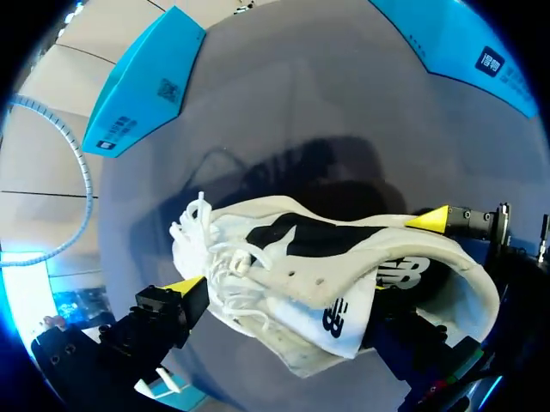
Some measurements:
Q: Which one is closer up, the spot at (406, 259) or the spot at (261, 164)?
A: the spot at (406, 259)
Q: Quick one: depth of the spot at (286, 160)? No need to be exact.
A: around 19 centimeters
Q: Find the real distance, not the image one, between the spot at (406, 259) and the spot at (400, 112). No need to be exact.
A: around 15 centimeters
Q: How far is the spot at (271, 276) from where the picture was taken? No need to be exact.
A: around 9 centimeters
Q: how about the spot at (418, 143), is it farther than 7 centimeters from the camera
(yes/no)
A: yes
Q: From the camera, how far is the spot at (292, 54)? No need to be exact.
A: around 19 centimeters
Q: i need the depth for the spot at (400, 112)
No need to be exact.
A: around 14 centimeters
Q: Say how far the spot at (261, 164) is from the spot at (271, 276). No need to be exact.
A: around 14 centimeters
